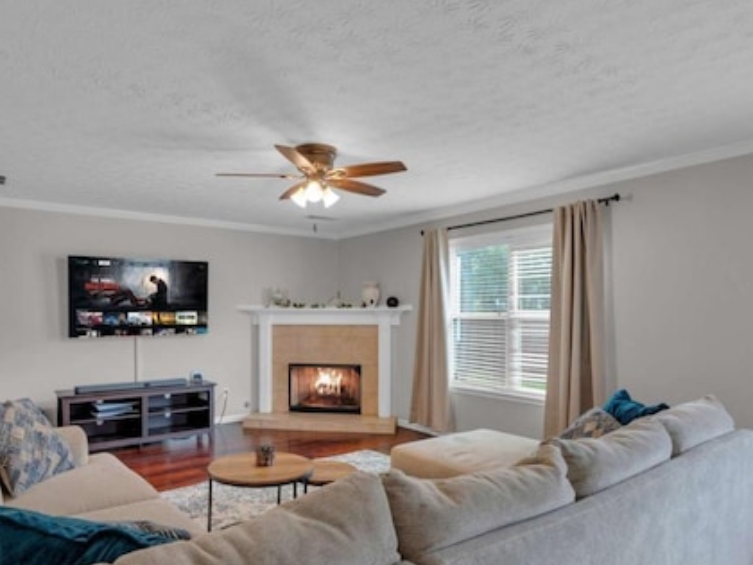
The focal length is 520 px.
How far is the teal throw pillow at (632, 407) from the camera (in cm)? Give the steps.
Opposite edges: (615, 391), (667, 409)
Real size ≈ 27.9 cm
Size in pixels = √((667 - 615)² + (409 - 391)²) = 55 px
Depth = focal length × real size / size in pixels = 520 × 27.9 / 55 = 263.8 cm
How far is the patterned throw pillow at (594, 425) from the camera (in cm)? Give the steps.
Opposite edges: (559, 438), (613, 416)
Real size ≈ 29.6 cm
Size in pixels = √((613 - 559)² + (438 - 416)²) = 58 px
Depth = focal length × real size / size in pixels = 520 × 29.6 / 58 = 265.4 cm
